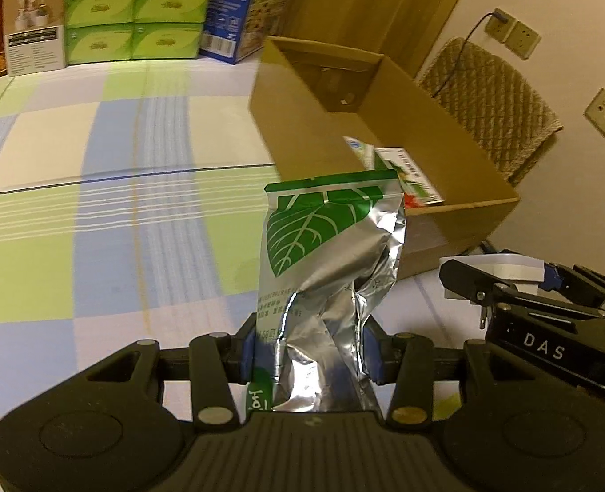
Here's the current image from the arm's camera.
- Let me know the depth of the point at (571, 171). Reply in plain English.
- Its depth is about 22.9 in.
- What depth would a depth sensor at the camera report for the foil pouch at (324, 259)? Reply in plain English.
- That's 5.1 in.
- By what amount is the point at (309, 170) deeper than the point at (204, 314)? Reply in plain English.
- 2.1 in, approximately.
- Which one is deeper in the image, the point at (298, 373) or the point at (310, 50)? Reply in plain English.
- I think the point at (310, 50).
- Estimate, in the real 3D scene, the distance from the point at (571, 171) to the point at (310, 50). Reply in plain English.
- Roughly 25.9 in in a straight line.
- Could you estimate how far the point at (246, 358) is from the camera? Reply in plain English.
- About 4.2 in.
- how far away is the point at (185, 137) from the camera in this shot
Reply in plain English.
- Looks like 16.1 in.
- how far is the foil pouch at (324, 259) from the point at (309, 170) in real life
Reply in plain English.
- It's about 8.7 in.
